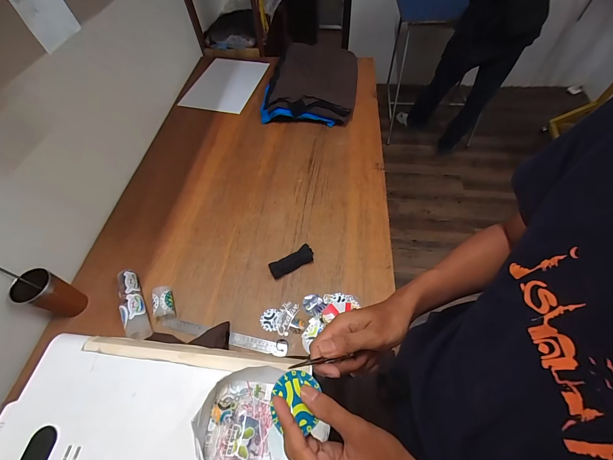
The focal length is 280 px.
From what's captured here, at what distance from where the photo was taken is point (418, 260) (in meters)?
1.68

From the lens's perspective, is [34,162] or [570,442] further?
[34,162]

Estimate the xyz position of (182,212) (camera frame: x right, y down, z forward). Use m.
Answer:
(-0.413, -0.059, 0.943)

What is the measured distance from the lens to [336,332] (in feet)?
1.08

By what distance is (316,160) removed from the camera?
1043 millimetres

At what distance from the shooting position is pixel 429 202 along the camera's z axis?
6.381 ft

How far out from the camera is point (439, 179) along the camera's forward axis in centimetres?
205.9

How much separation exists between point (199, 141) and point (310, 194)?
0.50 m

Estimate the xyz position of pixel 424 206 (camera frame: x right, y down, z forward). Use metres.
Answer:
(0.796, -0.158, 1.923)

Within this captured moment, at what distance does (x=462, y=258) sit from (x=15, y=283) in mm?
925

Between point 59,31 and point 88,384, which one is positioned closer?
point 59,31

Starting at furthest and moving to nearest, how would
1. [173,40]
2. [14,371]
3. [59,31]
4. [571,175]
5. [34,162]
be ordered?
[173,40], [14,371], [34,162], [59,31], [571,175]

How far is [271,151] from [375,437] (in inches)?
37.94

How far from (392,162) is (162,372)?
1.97m

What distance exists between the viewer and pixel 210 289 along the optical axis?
779mm

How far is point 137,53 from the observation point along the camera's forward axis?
112.0cm

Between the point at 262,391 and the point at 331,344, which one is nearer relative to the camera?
the point at 331,344

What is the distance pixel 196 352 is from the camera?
54.1 cm

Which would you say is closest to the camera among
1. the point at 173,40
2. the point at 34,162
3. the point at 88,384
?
the point at 88,384

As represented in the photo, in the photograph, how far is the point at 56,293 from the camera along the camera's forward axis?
68.2 centimetres

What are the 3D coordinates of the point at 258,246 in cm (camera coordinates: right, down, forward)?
(-14.2, 4.8, 85.0)

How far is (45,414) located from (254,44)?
5.353 feet

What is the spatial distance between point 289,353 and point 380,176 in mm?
657
